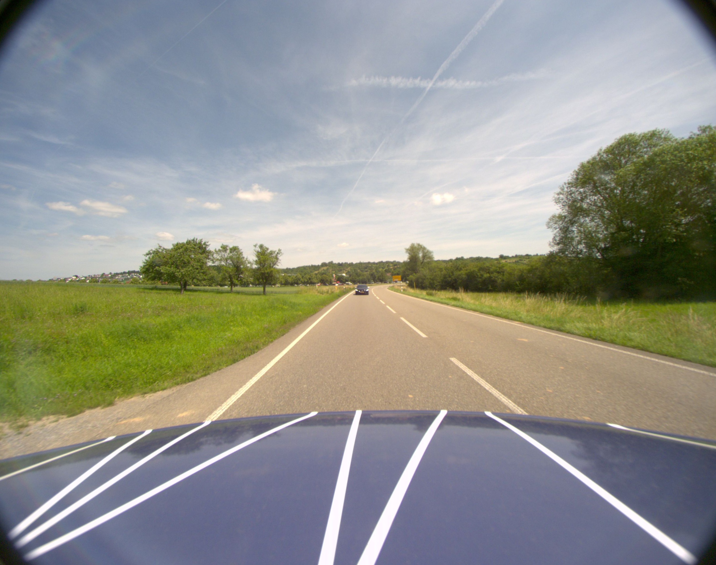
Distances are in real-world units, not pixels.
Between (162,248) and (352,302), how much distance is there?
66.6ft

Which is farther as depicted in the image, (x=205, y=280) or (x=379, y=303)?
(x=205, y=280)

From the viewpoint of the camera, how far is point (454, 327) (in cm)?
901

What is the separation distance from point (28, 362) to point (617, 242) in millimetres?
35185

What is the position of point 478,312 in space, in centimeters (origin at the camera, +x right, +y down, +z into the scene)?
(602, 140, 1273)

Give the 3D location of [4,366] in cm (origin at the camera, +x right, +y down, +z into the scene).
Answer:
(-644, 147, 456)

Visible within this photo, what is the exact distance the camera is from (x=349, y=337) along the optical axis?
7.75m

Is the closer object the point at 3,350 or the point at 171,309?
the point at 3,350

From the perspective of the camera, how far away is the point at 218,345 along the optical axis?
684cm

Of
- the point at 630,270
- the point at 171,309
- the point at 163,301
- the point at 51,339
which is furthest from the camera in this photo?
the point at 630,270

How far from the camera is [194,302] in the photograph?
14984 millimetres

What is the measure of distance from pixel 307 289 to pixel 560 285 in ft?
111

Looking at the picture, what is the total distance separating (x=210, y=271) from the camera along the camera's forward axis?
34.3 metres

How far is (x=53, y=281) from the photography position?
27.9 m

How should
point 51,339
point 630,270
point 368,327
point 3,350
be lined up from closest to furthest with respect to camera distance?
1. point 3,350
2. point 51,339
3. point 368,327
4. point 630,270

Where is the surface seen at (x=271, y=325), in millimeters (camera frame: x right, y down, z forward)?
(-3442, 1576, 9895)

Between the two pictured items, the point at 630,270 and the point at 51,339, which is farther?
the point at 630,270

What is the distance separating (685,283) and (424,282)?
47925mm

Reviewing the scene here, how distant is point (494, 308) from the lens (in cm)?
1470

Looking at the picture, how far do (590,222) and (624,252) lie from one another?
6.96 meters

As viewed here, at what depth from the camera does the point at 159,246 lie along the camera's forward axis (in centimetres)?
2547

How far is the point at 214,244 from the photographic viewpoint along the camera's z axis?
122 ft

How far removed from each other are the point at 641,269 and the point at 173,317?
114 ft
